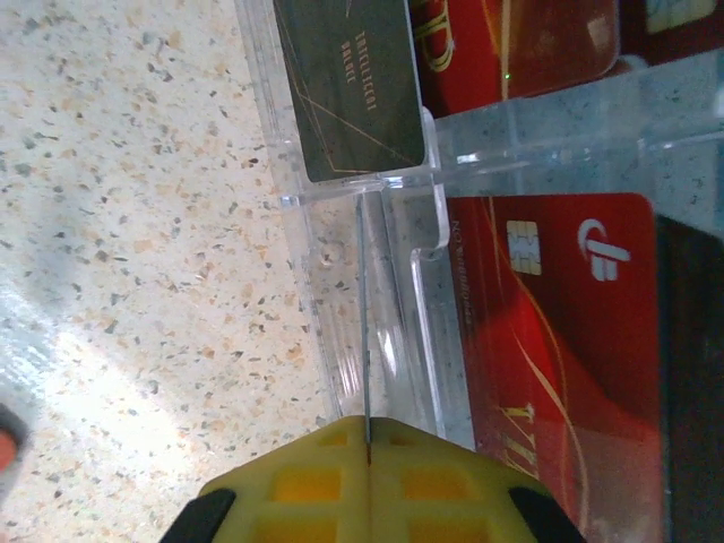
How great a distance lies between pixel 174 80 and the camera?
0.12 meters

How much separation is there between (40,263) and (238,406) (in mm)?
70

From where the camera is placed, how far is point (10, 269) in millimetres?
121

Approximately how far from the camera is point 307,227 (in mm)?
132

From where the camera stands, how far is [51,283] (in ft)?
0.41

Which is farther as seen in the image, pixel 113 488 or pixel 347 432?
pixel 113 488

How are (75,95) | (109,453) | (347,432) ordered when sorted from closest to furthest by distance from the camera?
(347,432) < (75,95) < (109,453)

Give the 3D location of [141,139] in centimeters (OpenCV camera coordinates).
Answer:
(-6.1, -3.7, 12.0)

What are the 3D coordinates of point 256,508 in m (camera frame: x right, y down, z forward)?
(-0.014, 0.031, 0.059)

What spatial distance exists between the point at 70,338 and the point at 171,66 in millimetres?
82

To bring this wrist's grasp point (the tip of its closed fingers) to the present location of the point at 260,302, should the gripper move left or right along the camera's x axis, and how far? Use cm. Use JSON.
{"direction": "left", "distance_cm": 3.3}

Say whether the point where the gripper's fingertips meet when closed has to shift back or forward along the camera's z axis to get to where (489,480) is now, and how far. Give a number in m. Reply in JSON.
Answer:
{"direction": "back", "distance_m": 0.028}

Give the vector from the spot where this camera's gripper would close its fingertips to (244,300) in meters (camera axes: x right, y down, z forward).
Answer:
(-0.037, -0.027, 0.041)

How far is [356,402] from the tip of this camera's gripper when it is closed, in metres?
0.05

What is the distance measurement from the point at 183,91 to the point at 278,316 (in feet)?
0.23

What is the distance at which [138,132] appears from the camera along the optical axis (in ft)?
0.39

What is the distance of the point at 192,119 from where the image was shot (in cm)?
12.1

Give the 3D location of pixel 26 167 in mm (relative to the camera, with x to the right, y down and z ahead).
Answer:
(-90, -29, 117)

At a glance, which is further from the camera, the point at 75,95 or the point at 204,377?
the point at 204,377

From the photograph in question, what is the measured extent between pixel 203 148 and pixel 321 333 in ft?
0.21

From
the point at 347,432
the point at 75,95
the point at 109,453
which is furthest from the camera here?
the point at 109,453

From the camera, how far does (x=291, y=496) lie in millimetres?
72

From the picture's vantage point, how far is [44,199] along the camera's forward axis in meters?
0.12

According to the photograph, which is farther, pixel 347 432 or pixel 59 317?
pixel 59 317

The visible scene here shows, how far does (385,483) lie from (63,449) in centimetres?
12.0

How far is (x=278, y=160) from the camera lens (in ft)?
0.42
